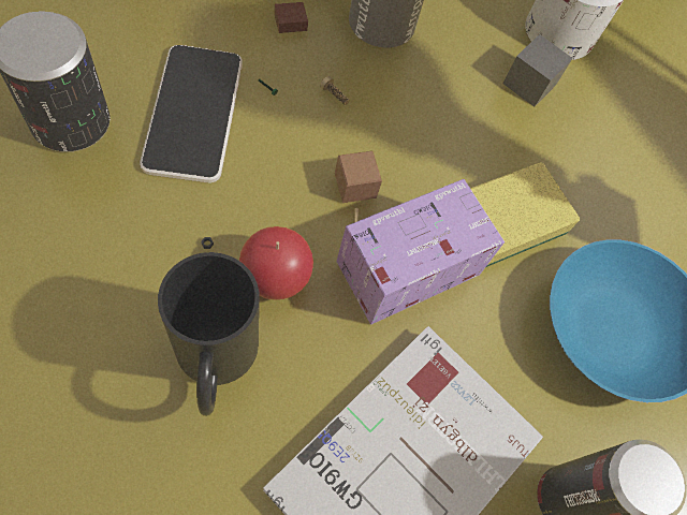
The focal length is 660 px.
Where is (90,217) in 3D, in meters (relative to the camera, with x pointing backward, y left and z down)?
(-0.608, 0.231, -0.037)

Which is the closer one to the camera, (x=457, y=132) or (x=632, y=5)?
(x=457, y=132)

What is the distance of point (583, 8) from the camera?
27.05 inches

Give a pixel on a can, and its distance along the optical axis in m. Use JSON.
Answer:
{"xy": [615, 483], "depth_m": 0.430}

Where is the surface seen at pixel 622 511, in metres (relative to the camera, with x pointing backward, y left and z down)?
(-0.431, -0.182, 0.166)

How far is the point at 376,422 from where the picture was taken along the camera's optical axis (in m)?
0.54

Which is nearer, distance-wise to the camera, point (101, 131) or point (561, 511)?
point (561, 511)

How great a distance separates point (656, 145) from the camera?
0.72 meters

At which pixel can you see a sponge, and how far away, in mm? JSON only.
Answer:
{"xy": [525, 209], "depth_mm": 633}

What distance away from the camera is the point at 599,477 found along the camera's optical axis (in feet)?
1.47

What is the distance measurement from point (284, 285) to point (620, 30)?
0.54 meters

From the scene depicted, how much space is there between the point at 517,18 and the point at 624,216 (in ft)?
0.90

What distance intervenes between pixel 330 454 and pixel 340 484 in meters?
0.02

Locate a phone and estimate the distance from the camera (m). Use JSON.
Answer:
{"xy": [192, 114], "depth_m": 0.659}

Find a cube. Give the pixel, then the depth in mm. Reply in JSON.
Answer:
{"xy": [537, 70], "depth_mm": 691}

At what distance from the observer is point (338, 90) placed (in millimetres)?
691

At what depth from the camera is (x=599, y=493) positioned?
44.7 cm

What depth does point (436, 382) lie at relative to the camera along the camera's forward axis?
22.14 inches

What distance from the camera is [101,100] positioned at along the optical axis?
0.61 metres

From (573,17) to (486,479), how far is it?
1.581ft
